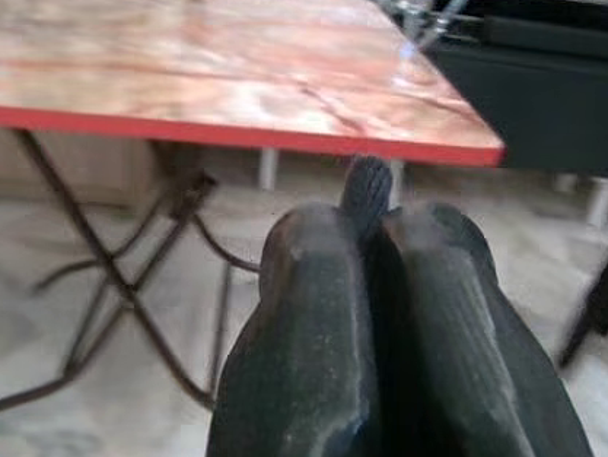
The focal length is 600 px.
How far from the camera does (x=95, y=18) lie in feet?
2.596

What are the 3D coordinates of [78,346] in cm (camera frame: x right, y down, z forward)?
(-38.4, 20.0, 103.7)

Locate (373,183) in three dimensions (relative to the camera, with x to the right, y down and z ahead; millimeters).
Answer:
(12, -8, 103)

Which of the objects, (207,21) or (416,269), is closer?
(416,269)

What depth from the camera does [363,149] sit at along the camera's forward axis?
0.527 meters

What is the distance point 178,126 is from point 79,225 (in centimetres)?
38.8

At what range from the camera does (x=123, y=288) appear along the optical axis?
34.44 inches

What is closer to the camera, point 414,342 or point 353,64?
point 414,342

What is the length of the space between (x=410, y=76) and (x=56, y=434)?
85.1 centimetres

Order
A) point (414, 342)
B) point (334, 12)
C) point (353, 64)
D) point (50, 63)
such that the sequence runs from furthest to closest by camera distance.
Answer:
point (334, 12) → point (353, 64) → point (50, 63) → point (414, 342)

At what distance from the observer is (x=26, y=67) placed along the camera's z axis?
1.886 feet

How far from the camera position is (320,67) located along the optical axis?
2.290ft

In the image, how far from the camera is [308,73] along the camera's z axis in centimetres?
66.7

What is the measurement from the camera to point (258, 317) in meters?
0.071

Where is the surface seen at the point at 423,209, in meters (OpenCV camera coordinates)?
(0.018, -0.003, 0.091)

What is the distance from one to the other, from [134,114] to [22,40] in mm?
251

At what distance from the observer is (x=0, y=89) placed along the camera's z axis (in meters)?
0.520

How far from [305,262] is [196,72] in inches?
23.28

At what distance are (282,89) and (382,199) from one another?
1.728ft

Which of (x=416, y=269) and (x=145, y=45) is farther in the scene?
(x=145, y=45)

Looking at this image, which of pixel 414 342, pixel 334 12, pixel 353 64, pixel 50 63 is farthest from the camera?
pixel 334 12

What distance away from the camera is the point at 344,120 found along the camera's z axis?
1.808 ft

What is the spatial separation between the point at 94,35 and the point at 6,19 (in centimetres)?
12.0
